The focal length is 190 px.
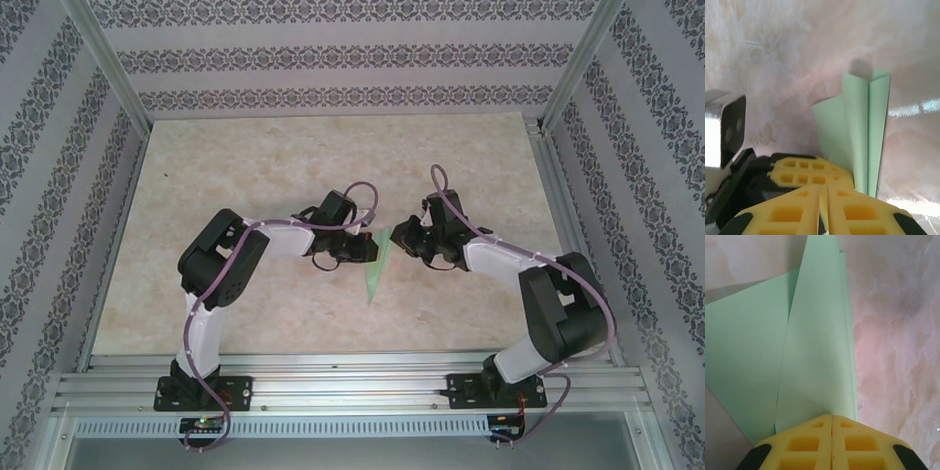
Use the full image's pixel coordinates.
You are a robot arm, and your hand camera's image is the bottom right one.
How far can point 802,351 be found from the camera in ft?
0.277

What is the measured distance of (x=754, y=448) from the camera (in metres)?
0.062

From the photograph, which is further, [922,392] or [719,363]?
[922,392]

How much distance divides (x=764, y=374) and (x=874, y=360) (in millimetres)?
72

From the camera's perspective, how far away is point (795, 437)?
0.230 feet

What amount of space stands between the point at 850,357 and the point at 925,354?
105 millimetres

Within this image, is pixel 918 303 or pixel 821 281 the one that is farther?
pixel 918 303

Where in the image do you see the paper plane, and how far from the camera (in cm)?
(817, 357), 8.9 cm

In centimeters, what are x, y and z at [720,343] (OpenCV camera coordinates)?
(-3.3, -0.3, 6.4)

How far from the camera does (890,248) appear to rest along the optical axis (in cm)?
12.4

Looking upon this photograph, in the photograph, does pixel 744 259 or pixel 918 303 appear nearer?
pixel 744 259

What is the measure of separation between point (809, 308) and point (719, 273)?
1.41 inches

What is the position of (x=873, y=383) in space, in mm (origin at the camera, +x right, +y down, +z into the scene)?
(33, 20, 121)

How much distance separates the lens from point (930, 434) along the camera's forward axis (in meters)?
0.193

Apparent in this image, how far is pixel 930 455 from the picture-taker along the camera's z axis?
0.197 metres

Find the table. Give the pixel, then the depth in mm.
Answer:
(907, 333), 146 mm

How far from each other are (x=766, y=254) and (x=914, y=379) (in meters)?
0.145

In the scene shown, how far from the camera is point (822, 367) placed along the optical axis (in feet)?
0.298

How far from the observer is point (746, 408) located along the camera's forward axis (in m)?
0.071
